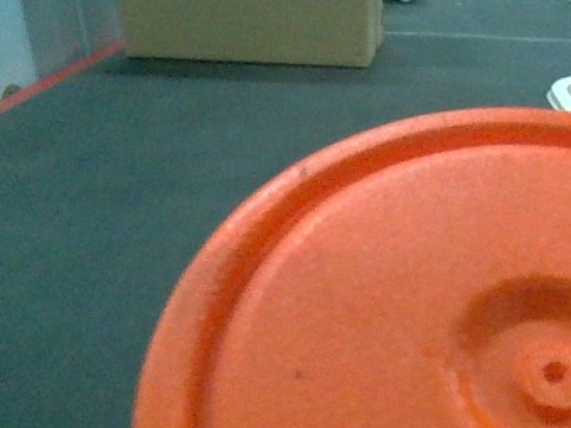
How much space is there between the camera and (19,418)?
445mm

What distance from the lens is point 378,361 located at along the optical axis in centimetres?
7.2

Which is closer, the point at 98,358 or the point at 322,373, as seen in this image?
the point at 322,373

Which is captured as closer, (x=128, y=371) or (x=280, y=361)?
(x=280, y=361)

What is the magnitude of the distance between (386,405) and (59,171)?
0.820 m

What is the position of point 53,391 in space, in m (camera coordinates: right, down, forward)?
(-0.153, 0.119, 0.467)

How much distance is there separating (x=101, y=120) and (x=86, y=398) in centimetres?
61.9

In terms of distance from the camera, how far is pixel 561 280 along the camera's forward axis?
0.073 meters

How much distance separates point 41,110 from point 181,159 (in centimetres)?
30.9

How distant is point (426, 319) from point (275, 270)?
18mm

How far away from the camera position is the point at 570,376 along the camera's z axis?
2.67 inches

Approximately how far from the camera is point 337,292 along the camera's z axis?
0.076 m

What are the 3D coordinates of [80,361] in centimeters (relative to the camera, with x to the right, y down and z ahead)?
(-14.3, 10.5, 49.5)

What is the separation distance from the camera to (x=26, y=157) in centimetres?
88.8

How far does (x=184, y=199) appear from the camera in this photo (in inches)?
29.55

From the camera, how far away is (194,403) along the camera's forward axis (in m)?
0.072

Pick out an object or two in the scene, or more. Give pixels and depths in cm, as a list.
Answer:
- round orange disc [546,417]: 6.6 cm
